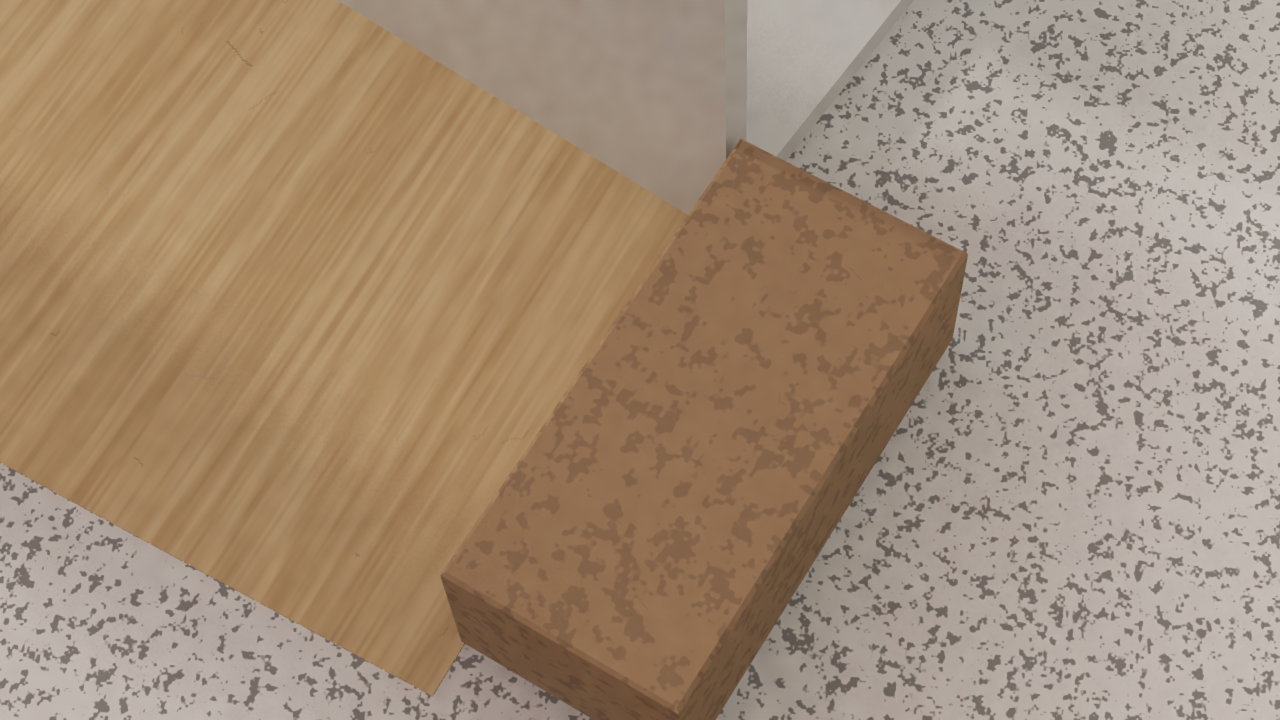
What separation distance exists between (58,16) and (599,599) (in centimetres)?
19.1

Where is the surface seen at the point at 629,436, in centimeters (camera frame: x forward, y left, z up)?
(41.4, 0.2, -1.3)

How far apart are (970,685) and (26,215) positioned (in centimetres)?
21.1

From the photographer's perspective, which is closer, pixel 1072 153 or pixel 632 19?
pixel 632 19

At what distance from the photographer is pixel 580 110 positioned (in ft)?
1.532

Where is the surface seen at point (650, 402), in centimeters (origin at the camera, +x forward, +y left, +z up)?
(41.6, -0.2, -0.7)

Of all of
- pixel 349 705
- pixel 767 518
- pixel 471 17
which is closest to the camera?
pixel 767 518

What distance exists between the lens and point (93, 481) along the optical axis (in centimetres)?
45.4

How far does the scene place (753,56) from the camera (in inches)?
18.98

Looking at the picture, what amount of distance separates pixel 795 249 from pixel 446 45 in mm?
98

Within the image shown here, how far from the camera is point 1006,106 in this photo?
483 mm

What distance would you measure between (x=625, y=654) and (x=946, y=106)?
0.488 feet

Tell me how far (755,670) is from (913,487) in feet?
0.155

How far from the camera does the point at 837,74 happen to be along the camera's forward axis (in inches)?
18.87

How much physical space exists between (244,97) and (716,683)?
0.167 meters

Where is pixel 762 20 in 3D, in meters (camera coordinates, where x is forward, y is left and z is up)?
(0.486, -0.025, 0.070)

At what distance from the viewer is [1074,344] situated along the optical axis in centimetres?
45.9

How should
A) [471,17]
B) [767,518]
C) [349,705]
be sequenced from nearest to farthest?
1. [767,518]
2. [349,705]
3. [471,17]

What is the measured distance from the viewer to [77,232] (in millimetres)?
478

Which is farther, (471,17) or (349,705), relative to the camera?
(471,17)

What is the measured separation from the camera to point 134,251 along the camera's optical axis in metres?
0.475

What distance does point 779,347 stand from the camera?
420 mm
